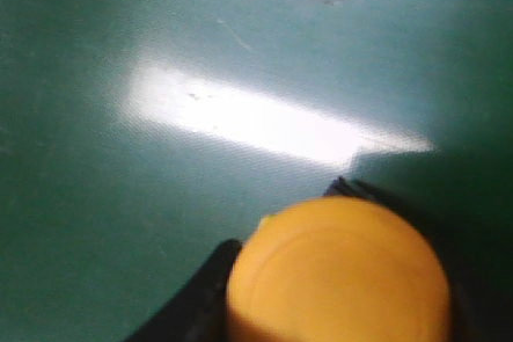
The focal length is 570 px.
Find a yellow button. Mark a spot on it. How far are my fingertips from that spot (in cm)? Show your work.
Where the fingertips would meet: at (344, 283), depth: about 11.7 cm
Yellow button: at (339, 290), depth: about 8.0 cm
Forward = object depth - fingertip depth = 8.0 - 11.7 = -3.7 cm
Right of the fingertips: about -0.2 cm
Down from the fingertips: about -0.9 cm
Distance = sqrt(forward^2 + right^2 + down^2) = sqrt((-3.7)^2 + (-0.2)^2 + (-0.9)^2) = 3.8 cm
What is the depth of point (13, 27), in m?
0.190
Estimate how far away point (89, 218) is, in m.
0.180
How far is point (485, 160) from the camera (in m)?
0.165
